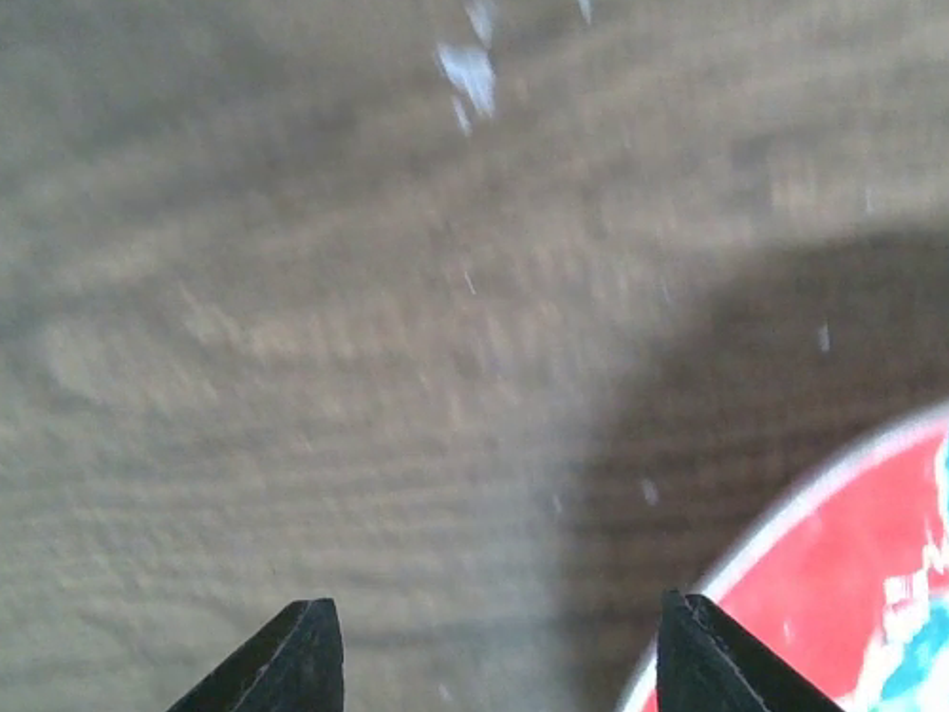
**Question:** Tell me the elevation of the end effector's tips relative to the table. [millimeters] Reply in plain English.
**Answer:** The drop is 104 mm.

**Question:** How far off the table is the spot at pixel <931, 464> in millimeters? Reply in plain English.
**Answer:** Its height is 37 mm.

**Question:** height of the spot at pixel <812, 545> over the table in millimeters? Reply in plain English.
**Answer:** Its height is 34 mm.

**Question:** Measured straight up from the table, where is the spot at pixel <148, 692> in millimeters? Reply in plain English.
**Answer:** It's 0 mm up.

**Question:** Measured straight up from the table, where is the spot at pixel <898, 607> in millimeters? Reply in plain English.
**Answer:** It's 31 mm up.

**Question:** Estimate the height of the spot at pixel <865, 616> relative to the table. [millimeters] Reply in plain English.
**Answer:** Its height is 32 mm.

